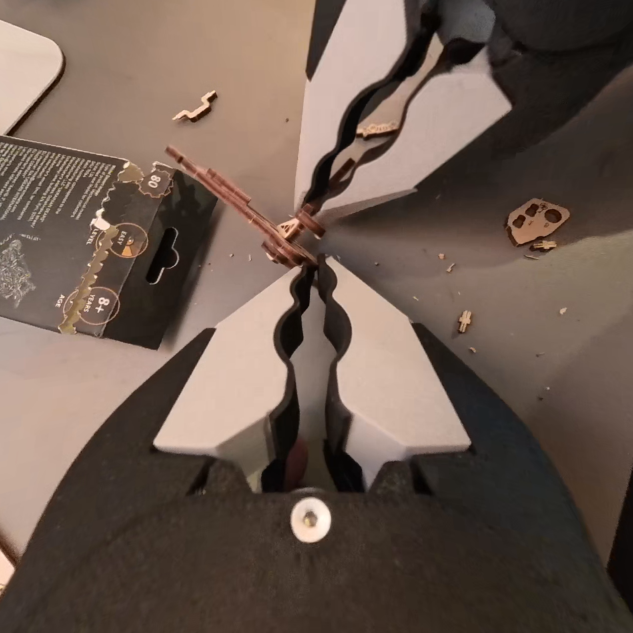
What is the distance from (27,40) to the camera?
21.9 cm

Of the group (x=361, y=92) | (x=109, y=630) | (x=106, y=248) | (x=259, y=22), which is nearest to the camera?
(x=109, y=630)

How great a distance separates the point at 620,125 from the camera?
0.18 m

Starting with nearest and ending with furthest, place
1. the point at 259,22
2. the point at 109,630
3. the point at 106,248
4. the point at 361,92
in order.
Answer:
1. the point at 109,630
2. the point at 361,92
3. the point at 106,248
4. the point at 259,22

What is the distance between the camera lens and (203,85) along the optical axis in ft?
0.67

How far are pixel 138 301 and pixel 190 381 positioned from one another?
96 millimetres

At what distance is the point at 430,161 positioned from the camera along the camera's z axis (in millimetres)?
119

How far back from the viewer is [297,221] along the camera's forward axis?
0.507 ft

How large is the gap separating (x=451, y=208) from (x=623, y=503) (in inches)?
5.95

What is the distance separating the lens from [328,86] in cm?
11.6

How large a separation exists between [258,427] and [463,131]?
0.373 feet

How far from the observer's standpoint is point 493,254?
0.550ft

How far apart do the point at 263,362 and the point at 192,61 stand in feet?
0.78

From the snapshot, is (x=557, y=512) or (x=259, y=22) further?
(x=259, y=22)

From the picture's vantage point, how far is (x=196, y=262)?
0.18 meters

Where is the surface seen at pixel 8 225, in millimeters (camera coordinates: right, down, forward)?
(-154, -46, 156)

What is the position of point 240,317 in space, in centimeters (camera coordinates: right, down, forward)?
(-2.3, 0.0, 9.8)

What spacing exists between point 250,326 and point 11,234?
15.1cm

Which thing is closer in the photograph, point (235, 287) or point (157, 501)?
point (157, 501)

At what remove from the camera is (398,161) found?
0.12m

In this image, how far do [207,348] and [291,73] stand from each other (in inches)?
8.06

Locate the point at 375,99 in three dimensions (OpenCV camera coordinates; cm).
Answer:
(2.8, -10.4, 14.7)
